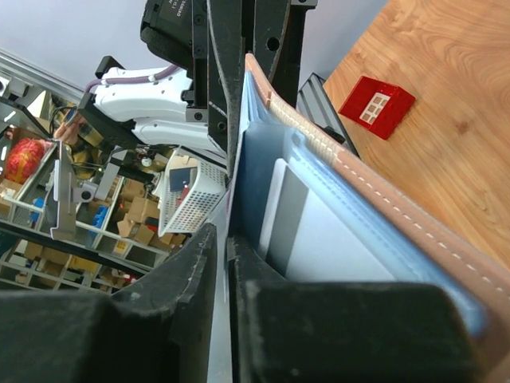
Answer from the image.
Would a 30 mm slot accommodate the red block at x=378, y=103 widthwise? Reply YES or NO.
NO
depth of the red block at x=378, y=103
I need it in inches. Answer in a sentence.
The z-distance from the camera to the red block at x=378, y=103 is 17.9 in.
